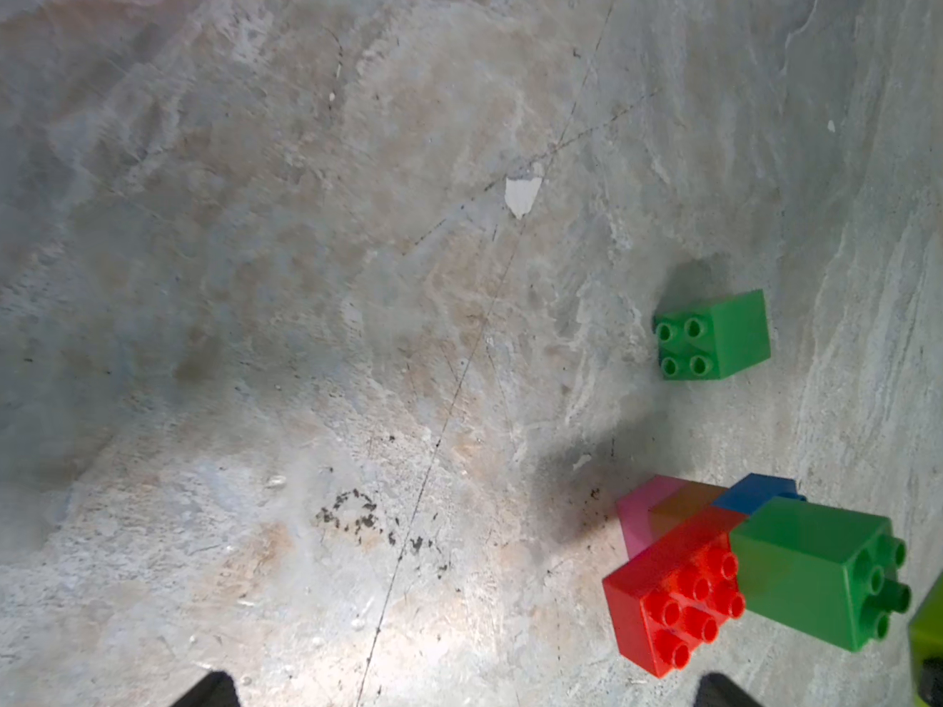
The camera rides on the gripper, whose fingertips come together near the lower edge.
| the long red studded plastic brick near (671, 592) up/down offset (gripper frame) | down 0.042 m |
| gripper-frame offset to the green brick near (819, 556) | right 0.116 m, then down 0.022 m, then forward 0.058 m |
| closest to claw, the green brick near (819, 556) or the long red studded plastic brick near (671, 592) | the long red studded plastic brick |
